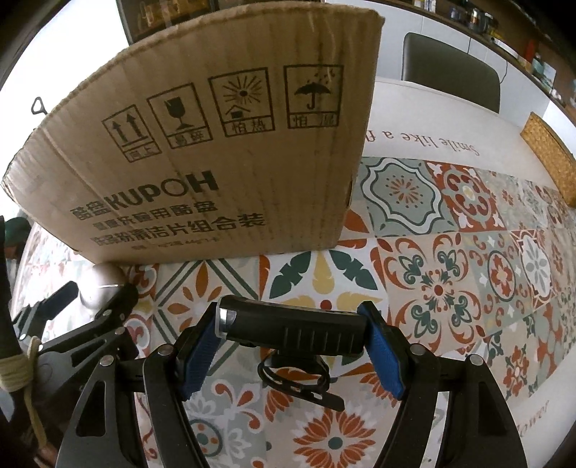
### Would you say point x=173, y=297 or point x=249, y=117 is farther from the camera? Answer in a sentence.
It would be point x=173, y=297.

### Does point x=298, y=409 sit beyond the 30 cm mark from the camera?
No.

### Point x=137, y=228 or point x=170, y=147: which one is nearer the camera? Answer in a sentence.
It's point x=170, y=147.

### Which is further off, point x=246, y=421 or point x=147, y=141? Tell me briefly.
Point x=246, y=421, I'd say.

